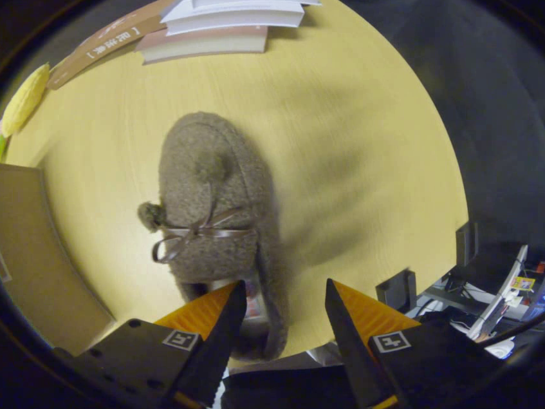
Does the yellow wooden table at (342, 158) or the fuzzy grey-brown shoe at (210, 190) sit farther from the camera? the yellow wooden table
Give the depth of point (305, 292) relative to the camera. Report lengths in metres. about 0.215 m
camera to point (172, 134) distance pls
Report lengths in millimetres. about 140 mm
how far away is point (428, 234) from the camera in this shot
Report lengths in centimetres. about 23.0 cm
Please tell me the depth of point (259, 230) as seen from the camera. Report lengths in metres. about 0.140 m
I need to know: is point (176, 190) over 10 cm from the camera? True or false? true
